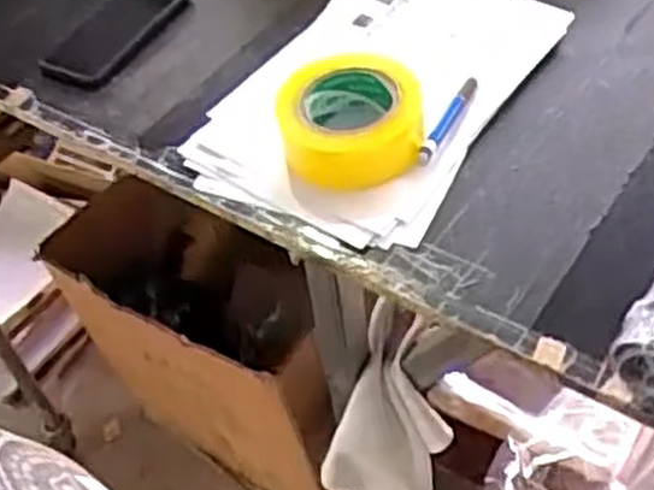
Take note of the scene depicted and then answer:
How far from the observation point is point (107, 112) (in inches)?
34.34

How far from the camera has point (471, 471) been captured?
3.756 feet

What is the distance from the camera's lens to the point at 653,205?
735mm

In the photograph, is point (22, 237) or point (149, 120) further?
point (22, 237)

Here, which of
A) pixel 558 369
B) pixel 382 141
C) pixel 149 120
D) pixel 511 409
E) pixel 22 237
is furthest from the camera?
pixel 22 237

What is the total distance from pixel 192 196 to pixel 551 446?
1.789ft

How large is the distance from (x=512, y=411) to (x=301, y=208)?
0.504 meters

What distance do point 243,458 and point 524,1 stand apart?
0.885 m

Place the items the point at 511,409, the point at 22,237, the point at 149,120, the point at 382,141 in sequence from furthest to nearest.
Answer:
the point at 22,237, the point at 511,409, the point at 149,120, the point at 382,141

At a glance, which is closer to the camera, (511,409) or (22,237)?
(511,409)

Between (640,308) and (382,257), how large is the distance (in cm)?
21.0

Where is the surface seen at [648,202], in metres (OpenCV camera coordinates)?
(0.257, -0.034, 0.737)

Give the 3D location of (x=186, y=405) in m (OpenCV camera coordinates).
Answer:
(-0.218, 0.249, 1.484)

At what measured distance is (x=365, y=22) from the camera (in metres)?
0.908

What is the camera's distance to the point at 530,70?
85.2 cm

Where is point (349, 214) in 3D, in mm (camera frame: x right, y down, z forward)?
(19, -24, 754)

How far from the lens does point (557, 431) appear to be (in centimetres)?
112.1

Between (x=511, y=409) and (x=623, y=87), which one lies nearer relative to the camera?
(x=623, y=87)

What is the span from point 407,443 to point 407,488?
0.056m

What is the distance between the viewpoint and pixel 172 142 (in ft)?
2.766

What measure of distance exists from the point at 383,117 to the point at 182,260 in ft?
2.241

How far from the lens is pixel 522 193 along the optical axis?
75.1 cm

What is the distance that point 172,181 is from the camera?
82.2 cm
